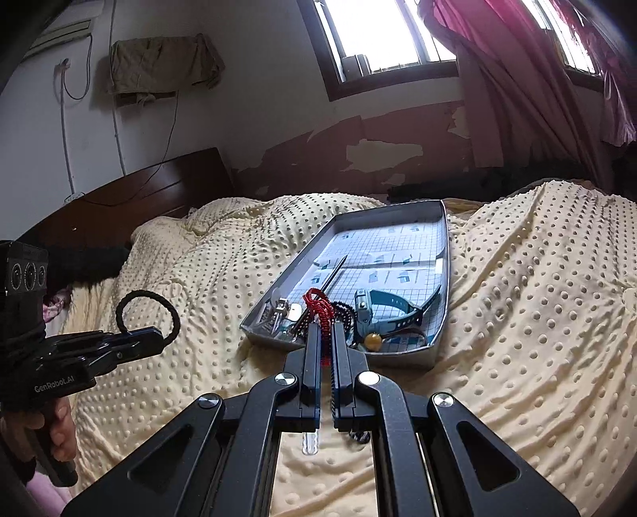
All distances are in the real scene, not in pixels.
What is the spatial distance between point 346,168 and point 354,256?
2.956ft

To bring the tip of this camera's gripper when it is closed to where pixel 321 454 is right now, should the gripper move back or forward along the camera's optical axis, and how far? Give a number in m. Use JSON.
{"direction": "forward", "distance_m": 0.032}

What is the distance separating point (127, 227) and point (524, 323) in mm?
1472

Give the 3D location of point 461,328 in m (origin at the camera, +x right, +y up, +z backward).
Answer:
(0.148, -0.063, -0.221)

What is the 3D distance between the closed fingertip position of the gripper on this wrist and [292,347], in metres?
0.147

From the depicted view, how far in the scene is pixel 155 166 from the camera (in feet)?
3.564

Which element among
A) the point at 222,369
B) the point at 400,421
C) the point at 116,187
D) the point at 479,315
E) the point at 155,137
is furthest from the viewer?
the point at 155,137

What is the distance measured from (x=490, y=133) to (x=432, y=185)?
35.7 cm

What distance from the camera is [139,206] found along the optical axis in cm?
102.8

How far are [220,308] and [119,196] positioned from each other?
3.718 ft

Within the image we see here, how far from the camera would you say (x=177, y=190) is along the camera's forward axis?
1.212 meters

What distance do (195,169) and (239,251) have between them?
1.124m

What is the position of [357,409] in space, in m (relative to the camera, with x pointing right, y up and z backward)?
(0.012, -0.046, -0.069)

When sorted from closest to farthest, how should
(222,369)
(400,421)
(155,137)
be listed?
(400,421) < (222,369) < (155,137)

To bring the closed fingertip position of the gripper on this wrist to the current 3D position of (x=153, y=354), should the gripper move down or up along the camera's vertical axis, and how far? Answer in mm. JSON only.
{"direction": "down", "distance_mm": 27}

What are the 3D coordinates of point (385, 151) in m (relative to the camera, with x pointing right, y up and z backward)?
(0.310, 0.549, -1.030)

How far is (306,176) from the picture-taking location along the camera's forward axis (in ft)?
4.308

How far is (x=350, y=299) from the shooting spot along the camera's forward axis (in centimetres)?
33.0

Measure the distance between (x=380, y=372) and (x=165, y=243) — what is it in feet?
2.566

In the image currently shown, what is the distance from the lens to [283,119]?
3.885 ft

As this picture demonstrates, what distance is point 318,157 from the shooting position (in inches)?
47.90

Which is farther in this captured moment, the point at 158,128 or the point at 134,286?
the point at 158,128

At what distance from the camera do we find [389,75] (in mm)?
813

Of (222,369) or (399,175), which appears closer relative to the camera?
(222,369)

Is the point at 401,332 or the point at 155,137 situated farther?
the point at 155,137

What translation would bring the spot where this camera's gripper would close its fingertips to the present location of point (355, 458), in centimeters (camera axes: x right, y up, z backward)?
(2.7, -11.4, -2.1)

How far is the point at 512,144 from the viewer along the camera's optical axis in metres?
0.662
